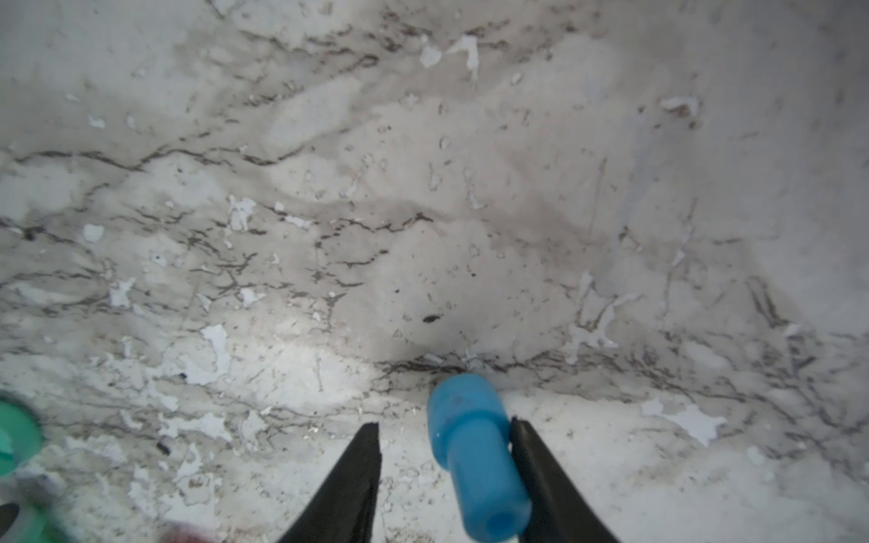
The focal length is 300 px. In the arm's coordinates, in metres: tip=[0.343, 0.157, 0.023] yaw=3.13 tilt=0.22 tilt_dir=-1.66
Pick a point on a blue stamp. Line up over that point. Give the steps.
Blue stamp: at (470, 437)
Going straight down, the gripper lands at: (438, 443)
Offset right in the picture ≈ 0.009 m
Offset up in the picture ≈ 0.010 m
Picture right, in the arm's axes = (cos(yaw), sin(yaw)) = (cos(3.13), sin(3.13)) = (-1.000, 0.012)
Picture up, in the arm's axes = (-sin(yaw), cos(yaw)) = (-0.012, -1.000)
Move = offset right * picture right + offset up * picture up = 0.009 * (-1.000, 0.012) + 0.010 * (-0.012, -1.000) = (-0.009, -0.010) m
Goal = tip + move = (0.343, 0.157) + (-0.009, -0.010) = (0.334, 0.147) m
Distance to move = sqrt((-0.009)^2 + (-0.010)^2) = 0.013 m
Lined up to begin with (within 0.02 m)? 0.013 < 0.02, so yes
